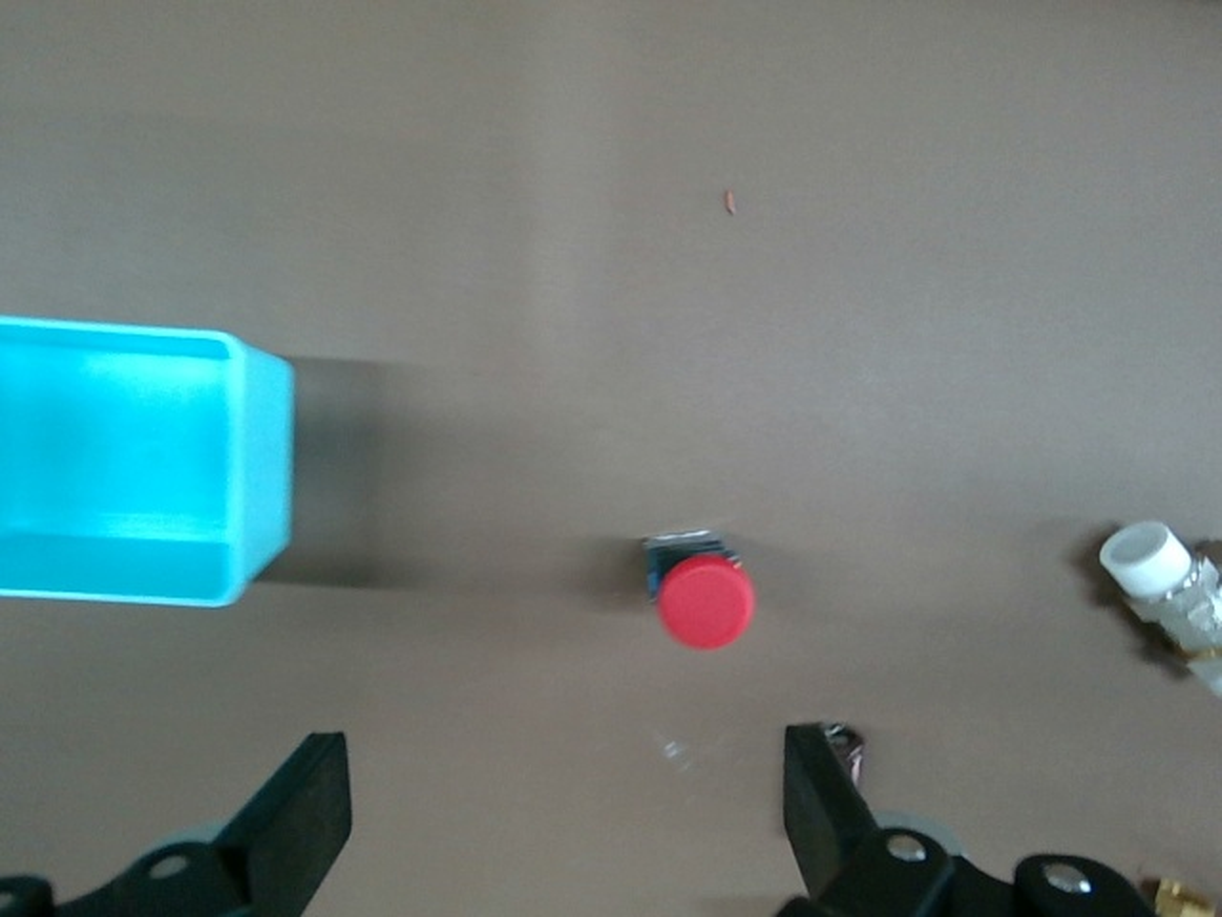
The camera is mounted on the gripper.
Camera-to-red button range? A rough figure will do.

12 inches

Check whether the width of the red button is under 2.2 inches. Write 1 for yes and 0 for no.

1

